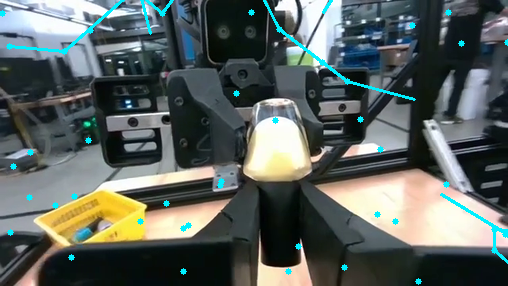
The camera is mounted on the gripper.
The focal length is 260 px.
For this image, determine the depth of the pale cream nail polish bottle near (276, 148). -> 8.8 cm.
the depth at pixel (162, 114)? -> 16.4 cm.
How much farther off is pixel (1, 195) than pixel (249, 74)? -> 252.0 cm.
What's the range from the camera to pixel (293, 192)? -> 9.1 cm.
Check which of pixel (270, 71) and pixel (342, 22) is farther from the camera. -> Pixel (342, 22).
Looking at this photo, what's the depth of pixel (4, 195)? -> 269.0 cm.
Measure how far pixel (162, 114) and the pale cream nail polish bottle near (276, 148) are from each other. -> 10.3 cm.
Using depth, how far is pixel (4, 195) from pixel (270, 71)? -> 370.9 cm.
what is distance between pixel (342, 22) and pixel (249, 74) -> 532.1 cm.
